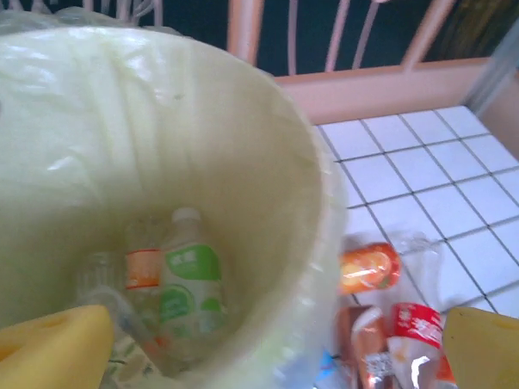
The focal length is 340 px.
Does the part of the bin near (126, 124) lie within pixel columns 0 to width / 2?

yes

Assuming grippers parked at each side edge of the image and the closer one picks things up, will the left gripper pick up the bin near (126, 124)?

yes

